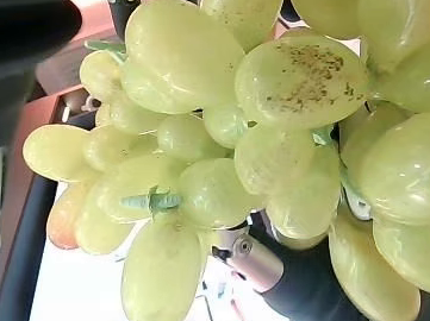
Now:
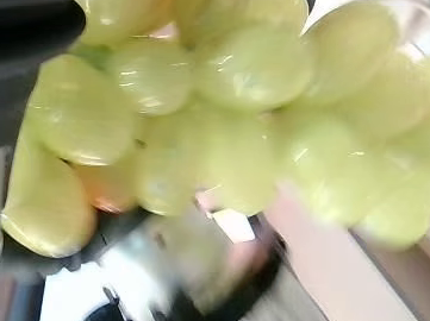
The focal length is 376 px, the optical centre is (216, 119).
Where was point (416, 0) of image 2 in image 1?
out of view
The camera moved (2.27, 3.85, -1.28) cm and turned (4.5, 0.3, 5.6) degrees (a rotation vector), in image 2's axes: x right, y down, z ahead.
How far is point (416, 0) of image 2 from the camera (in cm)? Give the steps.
In image 1: out of view, so can't triangulate
Depth: about 71.5 cm
